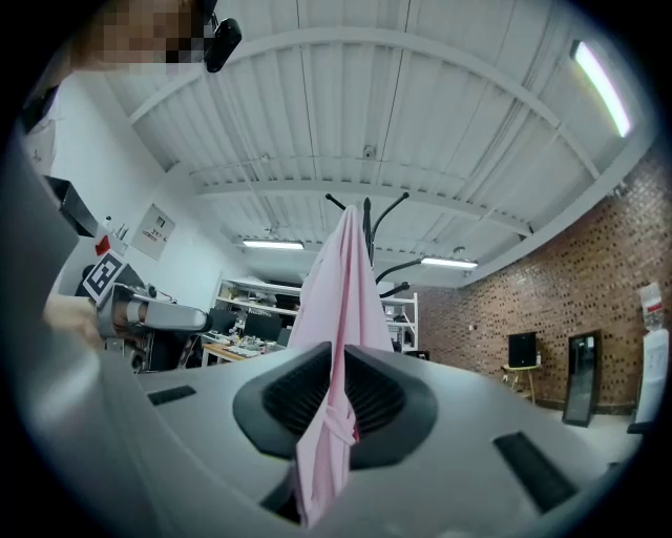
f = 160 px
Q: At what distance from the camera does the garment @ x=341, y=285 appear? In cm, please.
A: 24.0 cm
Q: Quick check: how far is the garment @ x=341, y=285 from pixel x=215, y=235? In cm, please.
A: 345.1 cm
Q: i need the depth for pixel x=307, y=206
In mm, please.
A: 2256 mm
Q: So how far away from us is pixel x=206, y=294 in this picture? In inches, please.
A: 98.6 in
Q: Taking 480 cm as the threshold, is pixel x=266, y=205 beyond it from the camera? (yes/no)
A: no
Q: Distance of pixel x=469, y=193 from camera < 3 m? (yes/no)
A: yes
